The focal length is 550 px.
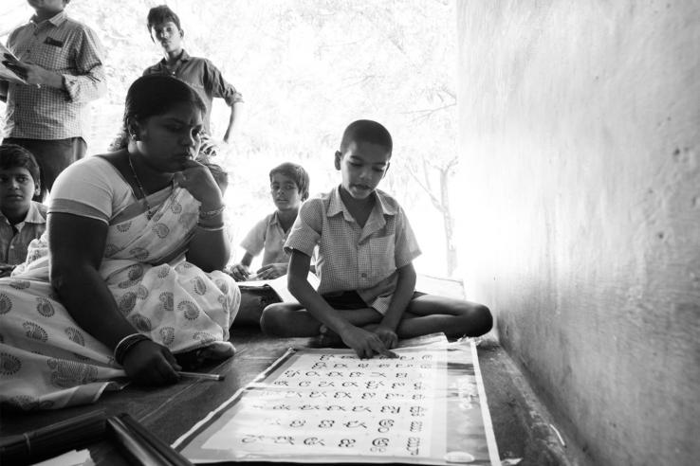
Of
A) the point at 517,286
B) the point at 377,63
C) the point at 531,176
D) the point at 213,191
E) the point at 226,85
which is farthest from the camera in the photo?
the point at 377,63

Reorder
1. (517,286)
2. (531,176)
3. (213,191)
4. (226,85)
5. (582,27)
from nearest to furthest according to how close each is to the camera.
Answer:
(582,27) < (531,176) < (517,286) < (213,191) < (226,85)

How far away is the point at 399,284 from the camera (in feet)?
7.28

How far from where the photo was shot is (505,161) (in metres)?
1.77

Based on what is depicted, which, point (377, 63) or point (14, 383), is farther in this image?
point (377, 63)

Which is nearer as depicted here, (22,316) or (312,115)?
(22,316)

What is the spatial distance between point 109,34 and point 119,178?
18.1ft

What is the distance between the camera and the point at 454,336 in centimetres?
207

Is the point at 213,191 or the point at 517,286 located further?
the point at 213,191

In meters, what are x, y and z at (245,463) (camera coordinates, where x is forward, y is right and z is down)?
(0.94, -0.18, 0.40)

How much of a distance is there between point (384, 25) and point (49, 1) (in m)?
4.04

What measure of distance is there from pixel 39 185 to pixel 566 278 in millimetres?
2865

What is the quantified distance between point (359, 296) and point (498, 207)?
2.19 ft

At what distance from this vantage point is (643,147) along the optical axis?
677mm

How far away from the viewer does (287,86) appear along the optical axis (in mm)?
6770

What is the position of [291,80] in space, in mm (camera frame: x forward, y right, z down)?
(6734, -718, -1885)

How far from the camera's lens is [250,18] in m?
6.62

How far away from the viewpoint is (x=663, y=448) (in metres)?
0.66

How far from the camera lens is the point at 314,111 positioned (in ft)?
22.1

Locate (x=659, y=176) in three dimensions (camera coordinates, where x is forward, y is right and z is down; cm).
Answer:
(63, 36, -7)

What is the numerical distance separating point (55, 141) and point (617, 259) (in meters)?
3.06

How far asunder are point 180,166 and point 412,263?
100cm

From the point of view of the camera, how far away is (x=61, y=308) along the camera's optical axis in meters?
1.58
